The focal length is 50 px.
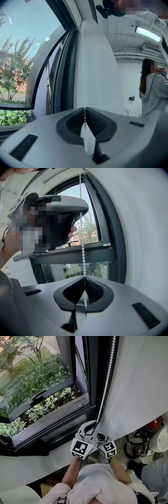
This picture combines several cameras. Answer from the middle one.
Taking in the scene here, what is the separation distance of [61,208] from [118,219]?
0.197 m

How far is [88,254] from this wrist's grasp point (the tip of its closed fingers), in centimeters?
15.0

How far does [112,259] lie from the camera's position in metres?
0.220

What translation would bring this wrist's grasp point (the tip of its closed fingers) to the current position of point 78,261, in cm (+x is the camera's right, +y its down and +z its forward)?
(-2.6, 0.3, 16.1)

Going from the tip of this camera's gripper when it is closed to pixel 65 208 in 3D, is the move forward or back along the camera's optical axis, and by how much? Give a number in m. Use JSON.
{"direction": "back", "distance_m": 0.021}

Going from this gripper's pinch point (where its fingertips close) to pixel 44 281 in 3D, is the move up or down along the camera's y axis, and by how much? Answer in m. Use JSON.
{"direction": "down", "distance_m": 0.359}

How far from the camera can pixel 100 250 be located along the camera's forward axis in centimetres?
23.1

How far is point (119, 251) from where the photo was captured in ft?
0.522

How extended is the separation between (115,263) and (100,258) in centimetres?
7.8

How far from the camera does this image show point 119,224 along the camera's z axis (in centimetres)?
14.9

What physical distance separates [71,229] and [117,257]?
189 millimetres

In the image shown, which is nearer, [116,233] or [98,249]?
[116,233]

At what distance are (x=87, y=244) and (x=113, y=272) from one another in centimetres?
20.6

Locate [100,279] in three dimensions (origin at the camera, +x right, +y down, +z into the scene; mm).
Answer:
(25, 41, 65)

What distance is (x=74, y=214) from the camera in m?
0.103

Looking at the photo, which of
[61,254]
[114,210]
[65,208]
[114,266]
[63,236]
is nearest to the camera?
[65,208]

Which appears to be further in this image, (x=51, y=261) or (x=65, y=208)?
(x=51, y=261)

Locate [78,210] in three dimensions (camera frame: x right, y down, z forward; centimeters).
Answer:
(-1.5, -10.0, 9.8)

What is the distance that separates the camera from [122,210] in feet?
0.353

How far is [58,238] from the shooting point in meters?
0.123

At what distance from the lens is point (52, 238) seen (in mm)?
116

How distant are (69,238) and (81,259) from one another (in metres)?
0.155

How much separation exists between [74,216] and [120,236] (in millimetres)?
170

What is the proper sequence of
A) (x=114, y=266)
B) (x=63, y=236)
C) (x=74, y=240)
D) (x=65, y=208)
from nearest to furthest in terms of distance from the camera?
1. (x=65, y=208)
2. (x=63, y=236)
3. (x=114, y=266)
4. (x=74, y=240)

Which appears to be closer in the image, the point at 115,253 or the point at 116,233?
the point at 116,233

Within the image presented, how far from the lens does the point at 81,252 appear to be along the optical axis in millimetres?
257

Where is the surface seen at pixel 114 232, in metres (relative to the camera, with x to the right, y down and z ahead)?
(0.117, -0.073, 0.163)
